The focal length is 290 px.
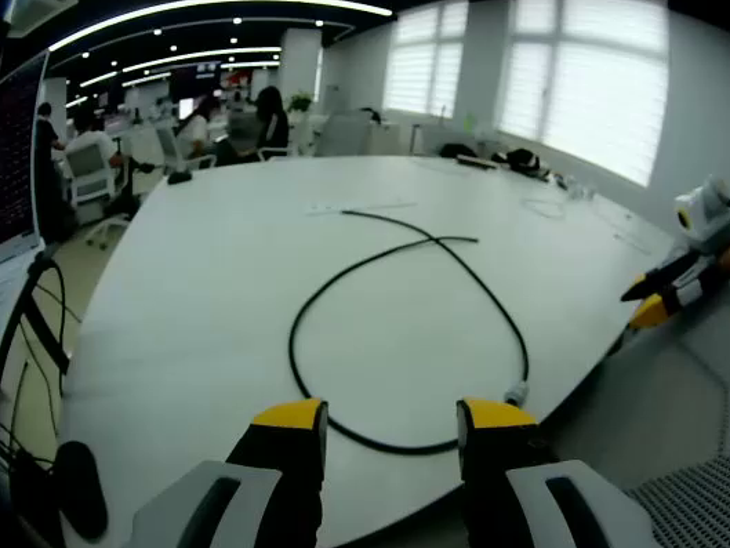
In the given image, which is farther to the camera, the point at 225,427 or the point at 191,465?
the point at 225,427

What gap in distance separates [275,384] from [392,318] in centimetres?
15.9

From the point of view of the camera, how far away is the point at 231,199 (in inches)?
22.18

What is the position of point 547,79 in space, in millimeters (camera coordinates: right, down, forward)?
(1500, -1666, 1701)

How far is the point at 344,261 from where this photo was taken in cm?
42.8

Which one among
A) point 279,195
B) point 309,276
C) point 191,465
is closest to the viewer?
point 191,465

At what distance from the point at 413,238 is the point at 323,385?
32.3 centimetres

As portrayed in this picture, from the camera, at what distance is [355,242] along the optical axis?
0.475m

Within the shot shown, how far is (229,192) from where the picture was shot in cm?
59.2

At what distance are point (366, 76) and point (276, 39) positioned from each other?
199.6cm

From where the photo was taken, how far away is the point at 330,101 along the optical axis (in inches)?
182.52

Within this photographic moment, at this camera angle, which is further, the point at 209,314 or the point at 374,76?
the point at 374,76

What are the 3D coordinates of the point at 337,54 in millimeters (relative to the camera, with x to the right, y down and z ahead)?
(-624, -4129, 4369)

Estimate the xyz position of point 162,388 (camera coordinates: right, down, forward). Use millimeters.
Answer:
(-206, 113, 224)

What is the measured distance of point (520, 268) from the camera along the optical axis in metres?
0.472

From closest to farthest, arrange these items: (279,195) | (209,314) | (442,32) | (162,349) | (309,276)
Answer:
(162,349) → (209,314) → (309,276) → (279,195) → (442,32)

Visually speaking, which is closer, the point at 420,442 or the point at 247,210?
the point at 420,442

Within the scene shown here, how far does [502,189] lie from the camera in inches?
33.89

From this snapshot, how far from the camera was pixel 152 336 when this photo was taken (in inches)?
10.60

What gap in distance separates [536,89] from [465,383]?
268.2cm

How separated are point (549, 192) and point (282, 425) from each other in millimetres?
1240

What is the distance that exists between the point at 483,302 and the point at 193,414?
1.244 feet

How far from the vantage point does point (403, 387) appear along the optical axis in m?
0.270
